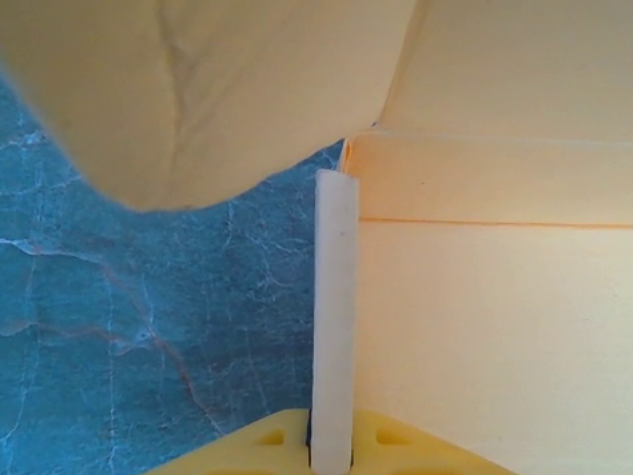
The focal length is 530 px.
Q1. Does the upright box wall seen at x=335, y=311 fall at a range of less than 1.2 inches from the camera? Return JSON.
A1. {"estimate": false}

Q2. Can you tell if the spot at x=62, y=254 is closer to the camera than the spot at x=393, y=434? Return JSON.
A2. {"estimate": false}

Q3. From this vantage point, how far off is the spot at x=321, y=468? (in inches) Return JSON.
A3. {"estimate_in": 2.6}

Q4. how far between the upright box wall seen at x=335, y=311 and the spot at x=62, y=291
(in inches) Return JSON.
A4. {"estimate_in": 3.3}

